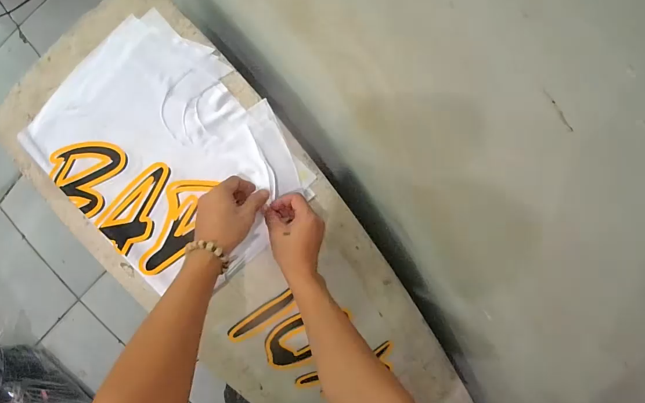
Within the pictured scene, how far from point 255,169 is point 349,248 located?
21.2 centimetres

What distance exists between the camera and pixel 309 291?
44.7 centimetres

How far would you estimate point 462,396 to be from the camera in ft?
2.49

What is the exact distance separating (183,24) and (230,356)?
575 mm

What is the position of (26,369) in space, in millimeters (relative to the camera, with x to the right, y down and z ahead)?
(-823, 448, 658)

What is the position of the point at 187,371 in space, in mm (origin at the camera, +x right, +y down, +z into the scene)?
(-132, 169, 308)

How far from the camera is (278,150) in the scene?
22.11 inches

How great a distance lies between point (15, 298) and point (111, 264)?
632 millimetres

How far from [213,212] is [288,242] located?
10.9 centimetres

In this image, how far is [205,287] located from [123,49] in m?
0.40

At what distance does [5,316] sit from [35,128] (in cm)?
74.1

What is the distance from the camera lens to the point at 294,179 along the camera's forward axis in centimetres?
57.4

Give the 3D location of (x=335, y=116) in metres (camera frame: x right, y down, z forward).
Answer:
(0.022, -0.127, 0.526)

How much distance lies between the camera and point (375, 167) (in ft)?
1.75

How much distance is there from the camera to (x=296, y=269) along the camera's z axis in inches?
18.31

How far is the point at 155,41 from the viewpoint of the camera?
0.47m

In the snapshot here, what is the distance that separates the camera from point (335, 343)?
406 mm

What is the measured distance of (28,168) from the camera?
43.7 cm
